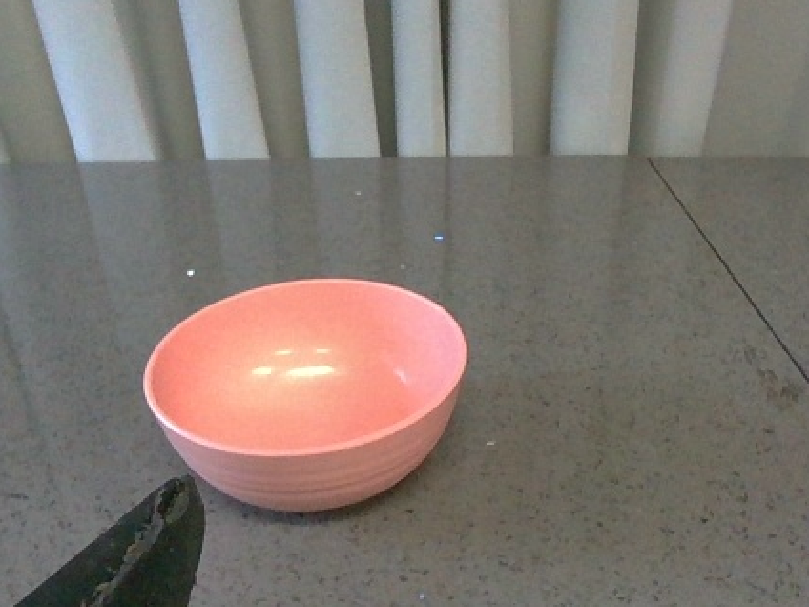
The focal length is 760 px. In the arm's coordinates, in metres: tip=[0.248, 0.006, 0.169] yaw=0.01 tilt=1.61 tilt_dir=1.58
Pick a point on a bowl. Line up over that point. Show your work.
Bowl: pixel (304, 401)
Spot straight below the gripper: below the image
Offset right in the image ≈ -0.074 m
Offset up in the image ≈ 0.238 m
Image right, in the arm's axes = (cos(yaw), sin(yaw)) = (cos(0.01), sin(0.01)) = (1.000, 0.010)
Image up, in the arm's axes = (-sin(yaw), cos(yaw)) = (-0.010, 1.000)
Move = offset right · image right + offset up · image up = -0.074 · (1.000, 0.010) + 0.238 · (-0.010, 1.000) = (-0.076, 0.237) m
New position = tip + move = (0.248, 0.006) + (-0.076, 0.237) = (0.172, 0.243) m
Length of the move = √((-0.076)² + 0.237²) = 0.249 m
Already lined up (within 0.02 m)? 0.249 ≥ 0.02, so no
